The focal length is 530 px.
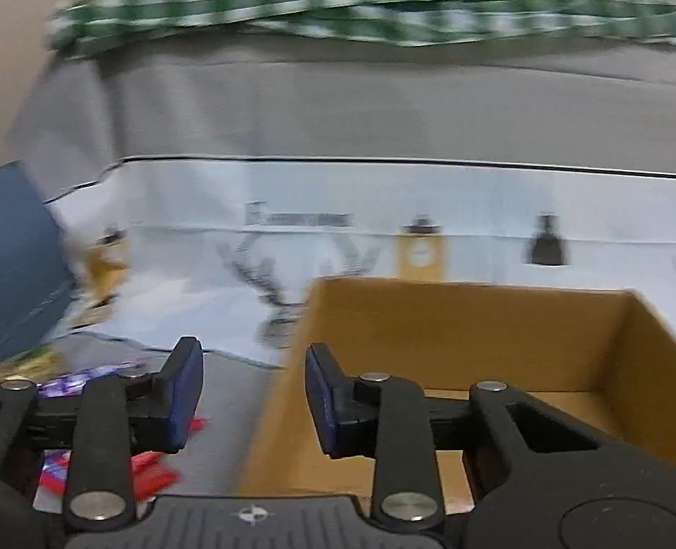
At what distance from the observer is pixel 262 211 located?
65.7cm

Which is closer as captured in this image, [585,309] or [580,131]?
[585,309]

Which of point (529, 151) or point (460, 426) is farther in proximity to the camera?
point (529, 151)

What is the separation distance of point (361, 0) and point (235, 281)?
390mm

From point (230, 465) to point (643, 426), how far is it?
334 millimetres

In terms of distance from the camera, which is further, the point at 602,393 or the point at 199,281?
the point at 199,281

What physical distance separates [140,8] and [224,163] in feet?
0.785

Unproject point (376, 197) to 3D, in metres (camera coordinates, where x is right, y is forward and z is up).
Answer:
(0.048, 0.655, 0.096)

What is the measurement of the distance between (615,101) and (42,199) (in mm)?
749

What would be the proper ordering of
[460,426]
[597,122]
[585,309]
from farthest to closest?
[597,122]
[585,309]
[460,426]

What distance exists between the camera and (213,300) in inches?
25.20

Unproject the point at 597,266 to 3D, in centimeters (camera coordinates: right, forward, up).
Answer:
(34.3, 63.5, 0.4)

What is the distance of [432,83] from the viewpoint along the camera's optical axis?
624 mm

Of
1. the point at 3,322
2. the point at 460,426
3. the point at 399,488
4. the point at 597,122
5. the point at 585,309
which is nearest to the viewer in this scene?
the point at 399,488

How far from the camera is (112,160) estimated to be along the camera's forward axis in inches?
23.99

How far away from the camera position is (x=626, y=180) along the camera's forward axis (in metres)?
0.632

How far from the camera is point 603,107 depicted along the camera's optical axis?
24.39 inches

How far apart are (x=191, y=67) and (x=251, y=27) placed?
9.5 centimetres

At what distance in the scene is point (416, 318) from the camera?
1.414 ft

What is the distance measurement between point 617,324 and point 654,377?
0.072 m

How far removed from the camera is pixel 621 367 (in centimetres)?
41.2

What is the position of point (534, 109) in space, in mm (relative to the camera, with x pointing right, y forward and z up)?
(259, 626, 205)

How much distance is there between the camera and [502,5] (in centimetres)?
59.9
